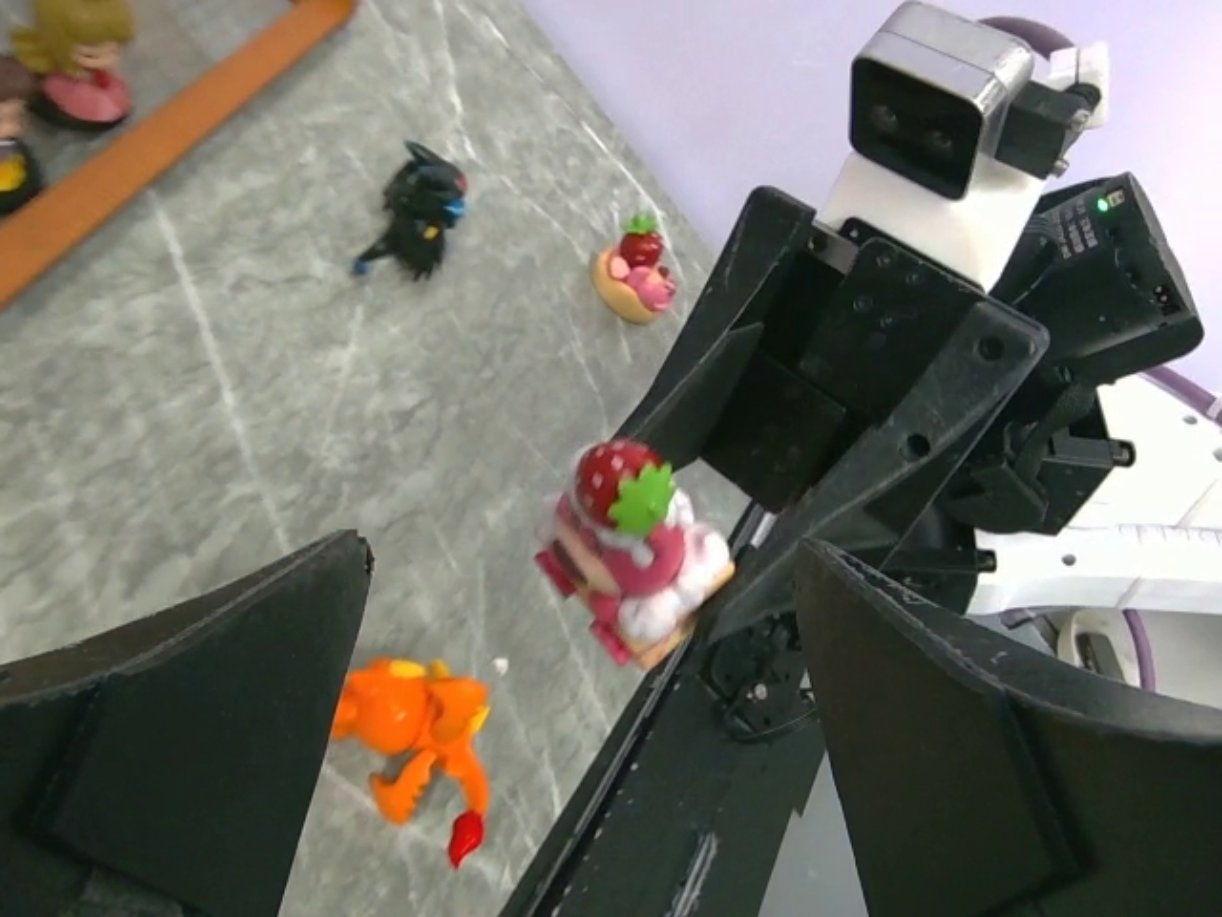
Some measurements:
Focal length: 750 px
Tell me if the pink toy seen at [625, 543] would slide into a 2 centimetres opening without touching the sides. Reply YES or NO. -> NO
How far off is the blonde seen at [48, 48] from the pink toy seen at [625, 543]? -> approx. 32.0 centimetres
